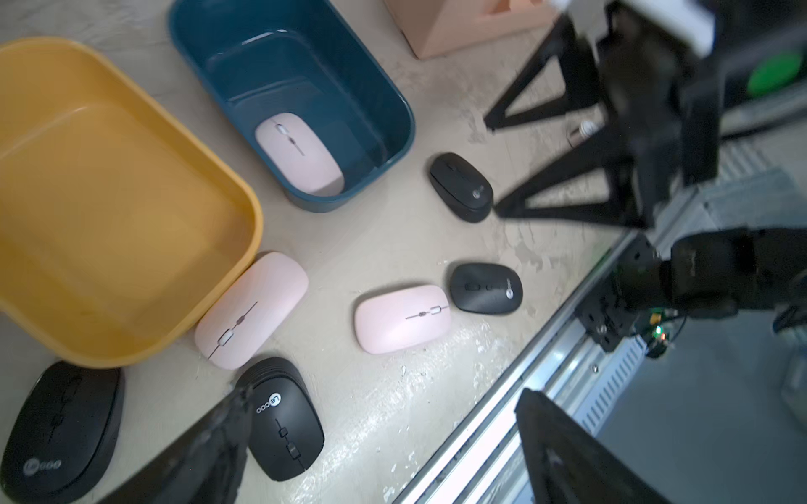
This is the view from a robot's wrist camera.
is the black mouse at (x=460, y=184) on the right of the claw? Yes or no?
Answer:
yes
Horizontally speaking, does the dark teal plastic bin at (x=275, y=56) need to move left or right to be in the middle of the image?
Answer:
right
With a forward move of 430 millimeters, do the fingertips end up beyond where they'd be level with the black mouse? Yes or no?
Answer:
yes
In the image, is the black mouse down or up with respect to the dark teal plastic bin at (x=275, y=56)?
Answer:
down
